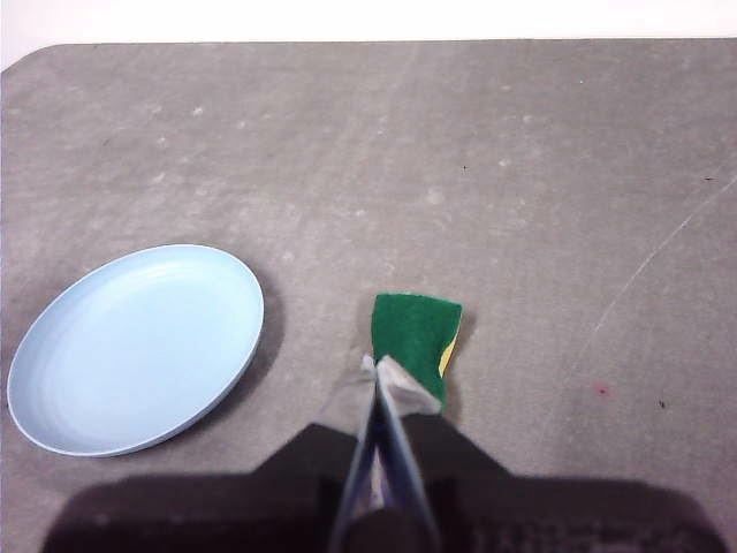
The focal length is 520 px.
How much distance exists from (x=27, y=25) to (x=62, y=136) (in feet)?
1.227

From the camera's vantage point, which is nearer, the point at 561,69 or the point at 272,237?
the point at 272,237

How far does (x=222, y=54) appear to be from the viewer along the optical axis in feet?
2.594

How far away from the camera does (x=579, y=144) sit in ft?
1.769

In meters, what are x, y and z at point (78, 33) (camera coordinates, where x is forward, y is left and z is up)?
(0.875, 0.502, 0.406)

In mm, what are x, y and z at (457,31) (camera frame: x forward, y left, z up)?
(720, -110, 336)

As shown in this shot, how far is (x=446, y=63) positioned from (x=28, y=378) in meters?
0.583

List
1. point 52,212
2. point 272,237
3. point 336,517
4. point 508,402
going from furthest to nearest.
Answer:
1. point 52,212
2. point 272,237
3. point 508,402
4. point 336,517

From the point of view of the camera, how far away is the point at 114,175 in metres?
0.606

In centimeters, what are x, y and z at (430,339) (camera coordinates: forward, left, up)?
(36.6, -3.7, -4.5)

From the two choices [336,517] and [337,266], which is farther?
[337,266]

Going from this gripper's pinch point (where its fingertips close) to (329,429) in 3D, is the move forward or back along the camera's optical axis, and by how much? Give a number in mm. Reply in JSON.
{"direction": "back", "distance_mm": 40}

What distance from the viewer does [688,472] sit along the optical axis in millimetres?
316

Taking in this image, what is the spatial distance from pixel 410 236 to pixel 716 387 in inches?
10.30

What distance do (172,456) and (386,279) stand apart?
0.698 ft

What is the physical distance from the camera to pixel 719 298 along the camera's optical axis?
395mm

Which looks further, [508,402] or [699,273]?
[699,273]

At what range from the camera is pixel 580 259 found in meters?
0.437

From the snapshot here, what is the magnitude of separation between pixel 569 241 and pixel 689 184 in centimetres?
13.4

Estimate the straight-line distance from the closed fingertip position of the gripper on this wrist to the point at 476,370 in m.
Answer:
0.260

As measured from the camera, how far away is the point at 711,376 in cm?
35.4

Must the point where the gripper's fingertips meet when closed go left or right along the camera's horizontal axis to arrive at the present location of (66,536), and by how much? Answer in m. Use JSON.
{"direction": "left", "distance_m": 0.032}

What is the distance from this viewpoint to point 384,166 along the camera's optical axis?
0.557 meters

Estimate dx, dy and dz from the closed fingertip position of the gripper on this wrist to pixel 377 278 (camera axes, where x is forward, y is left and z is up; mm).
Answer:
(318, 0, 23)

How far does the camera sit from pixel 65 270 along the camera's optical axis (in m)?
0.507

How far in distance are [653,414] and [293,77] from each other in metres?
0.598

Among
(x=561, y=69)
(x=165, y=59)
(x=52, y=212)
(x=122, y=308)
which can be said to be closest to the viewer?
(x=122, y=308)
